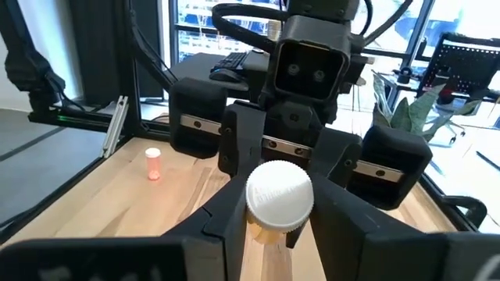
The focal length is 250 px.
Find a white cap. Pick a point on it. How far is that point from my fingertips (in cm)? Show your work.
Where the fingertips would meet: pixel (279, 183), depth ≈ 10.9 cm
White cap: pixel (280, 196), depth ≈ 9.2 cm
Forward = object depth − fingertip depth = 9.2 − 10.9 = -1.7 cm
Right of the fingertips ≈ -0.1 cm
Down from the fingertips ≈ 0.2 cm
Total distance = √(forward² + right² + down²) = √((-1.7)² + (-0.1)² + 0.2²) = 1.7 cm
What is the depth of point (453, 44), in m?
1.852
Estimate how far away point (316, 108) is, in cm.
19.1
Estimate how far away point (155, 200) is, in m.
0.459
